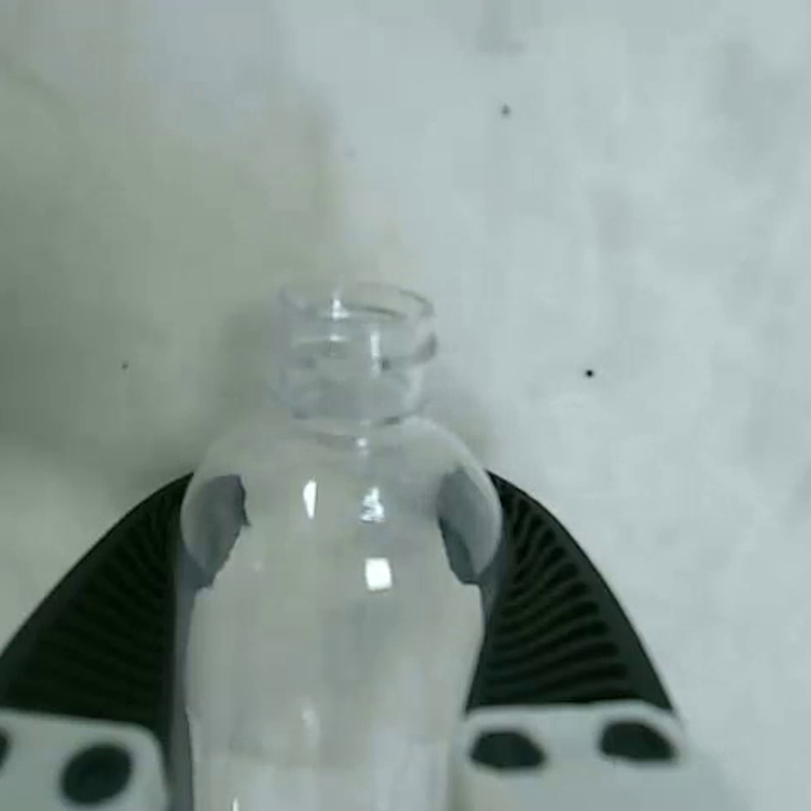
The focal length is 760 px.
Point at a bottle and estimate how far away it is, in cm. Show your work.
Pixel: (340, 519)
Edge pixels: (184, 550), (499, 550)
Apparent span = 499 − 184 = 315 px
True span ≈ 4.8 cm
Distance from the camera = focal length × true span / apparent span = 760 × 4.8 / 315 = 11.6 cm
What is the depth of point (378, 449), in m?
0.121
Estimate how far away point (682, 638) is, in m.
0.139
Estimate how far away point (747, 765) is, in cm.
15.2
